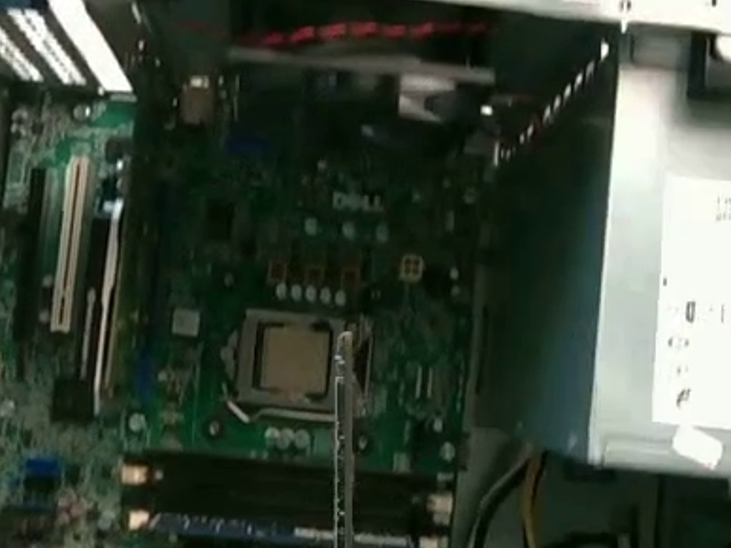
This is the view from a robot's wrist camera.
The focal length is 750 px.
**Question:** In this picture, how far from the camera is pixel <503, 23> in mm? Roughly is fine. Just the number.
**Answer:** 257

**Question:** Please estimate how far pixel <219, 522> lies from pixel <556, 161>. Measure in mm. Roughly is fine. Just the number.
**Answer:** 223

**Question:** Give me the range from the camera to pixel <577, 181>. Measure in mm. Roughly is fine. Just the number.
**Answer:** 284

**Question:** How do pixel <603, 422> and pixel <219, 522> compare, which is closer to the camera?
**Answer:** pixel <603, 422>

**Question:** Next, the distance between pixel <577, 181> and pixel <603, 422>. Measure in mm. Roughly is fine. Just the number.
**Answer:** 91

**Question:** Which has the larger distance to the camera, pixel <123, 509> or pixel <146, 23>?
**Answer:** pixel <123, 509>

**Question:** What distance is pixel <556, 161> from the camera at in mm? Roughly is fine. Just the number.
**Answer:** 310

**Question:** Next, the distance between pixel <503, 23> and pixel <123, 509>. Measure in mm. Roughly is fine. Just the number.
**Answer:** 276

